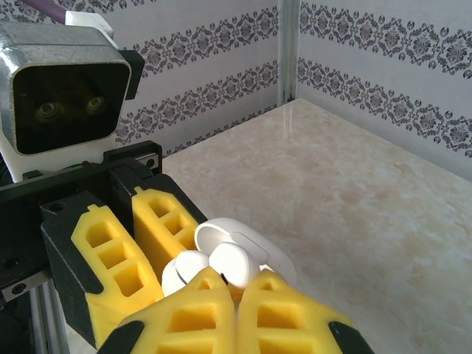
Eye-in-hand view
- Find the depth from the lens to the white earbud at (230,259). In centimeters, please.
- around 8.3 centimeters
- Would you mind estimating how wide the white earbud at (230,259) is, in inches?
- around 0.5 inches
